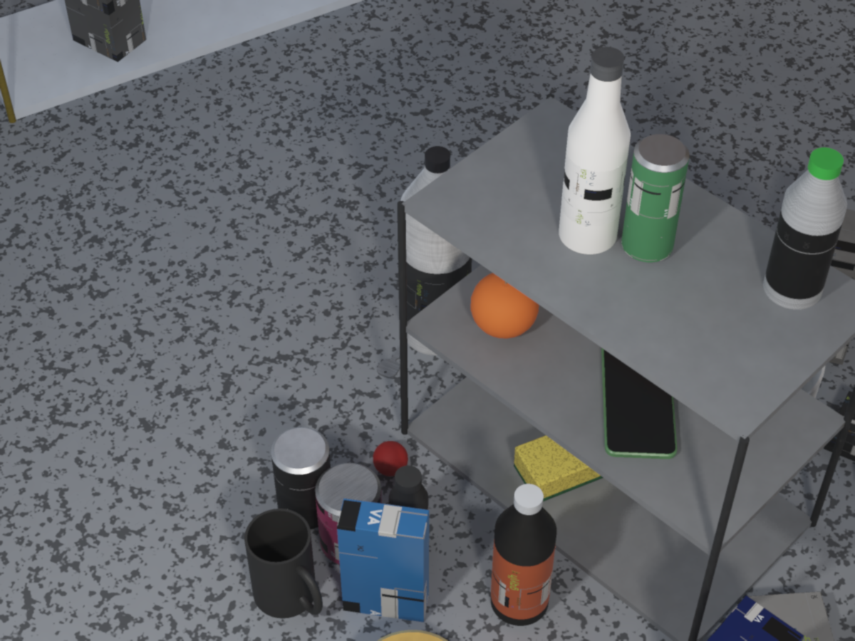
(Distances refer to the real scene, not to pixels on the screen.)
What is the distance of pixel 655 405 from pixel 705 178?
63.4 centimetres

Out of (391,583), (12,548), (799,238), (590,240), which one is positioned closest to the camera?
(799,238)

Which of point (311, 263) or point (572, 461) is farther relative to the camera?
point (311, 263)

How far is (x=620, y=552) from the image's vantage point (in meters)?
1.80

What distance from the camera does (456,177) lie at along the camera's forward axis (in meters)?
1.65

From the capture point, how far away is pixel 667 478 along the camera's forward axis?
64.27 inches

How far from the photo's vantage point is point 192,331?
2033 mm

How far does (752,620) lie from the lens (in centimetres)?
152.1

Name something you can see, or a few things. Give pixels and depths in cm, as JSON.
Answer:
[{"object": "box", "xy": [384, 559], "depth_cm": 166.2}, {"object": "ball", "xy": [390, 457], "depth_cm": 185.1}]

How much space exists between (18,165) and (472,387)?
770mm

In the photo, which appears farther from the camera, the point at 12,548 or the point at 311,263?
the point at 311,263

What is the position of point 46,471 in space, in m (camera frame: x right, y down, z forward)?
(-0.463, 0.183, 1.885)

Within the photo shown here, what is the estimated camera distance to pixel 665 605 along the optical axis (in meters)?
1.75

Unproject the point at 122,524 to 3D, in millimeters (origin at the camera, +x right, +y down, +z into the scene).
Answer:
(-361, 241, 1834)

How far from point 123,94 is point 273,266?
0.43 metres

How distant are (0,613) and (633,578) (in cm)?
72.1

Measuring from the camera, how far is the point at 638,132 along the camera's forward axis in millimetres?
2290

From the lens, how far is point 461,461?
1.88 metres
